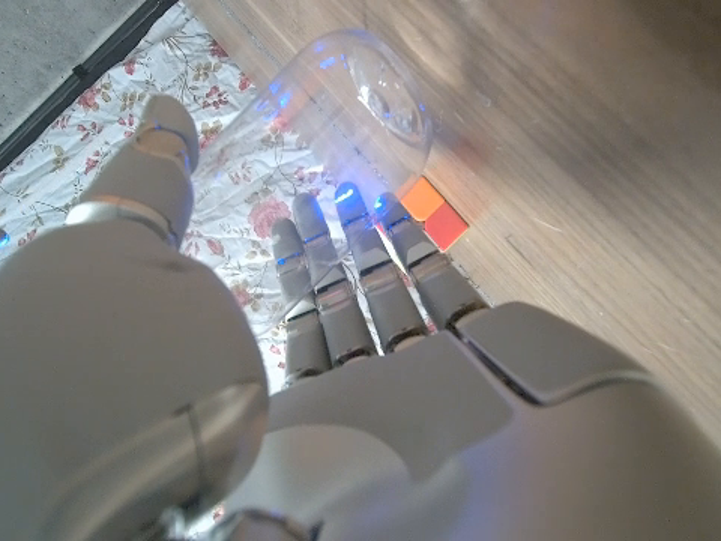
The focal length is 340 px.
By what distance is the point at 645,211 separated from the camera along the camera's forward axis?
0.371 ft

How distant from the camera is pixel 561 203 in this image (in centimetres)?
14.5

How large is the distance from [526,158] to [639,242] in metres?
0.049

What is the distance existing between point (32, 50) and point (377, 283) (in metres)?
0.987

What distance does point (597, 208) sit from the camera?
0.130 meters

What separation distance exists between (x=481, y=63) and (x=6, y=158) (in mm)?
1063

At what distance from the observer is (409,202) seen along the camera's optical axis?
251 millimetres

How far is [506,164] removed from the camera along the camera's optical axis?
6.20 inches

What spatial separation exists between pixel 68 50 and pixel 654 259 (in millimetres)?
1052

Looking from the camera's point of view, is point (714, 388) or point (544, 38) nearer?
point (544, 38)

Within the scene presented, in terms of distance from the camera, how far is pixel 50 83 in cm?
74.0

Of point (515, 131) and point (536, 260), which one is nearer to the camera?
point (515, 131)

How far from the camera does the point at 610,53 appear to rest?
0.089 m

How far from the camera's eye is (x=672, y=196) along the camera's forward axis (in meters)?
0.102

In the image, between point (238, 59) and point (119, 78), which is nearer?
point (238, 59)

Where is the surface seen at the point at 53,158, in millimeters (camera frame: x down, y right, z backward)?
(-226, -678, -717)

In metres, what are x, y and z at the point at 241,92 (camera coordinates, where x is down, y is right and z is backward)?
(-0.327, -0.241, -0.672)

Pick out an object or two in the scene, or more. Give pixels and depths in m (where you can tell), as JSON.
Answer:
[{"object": "cube", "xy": [436, 218], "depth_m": 0.248}, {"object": "bottle", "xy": [353, 90]}]
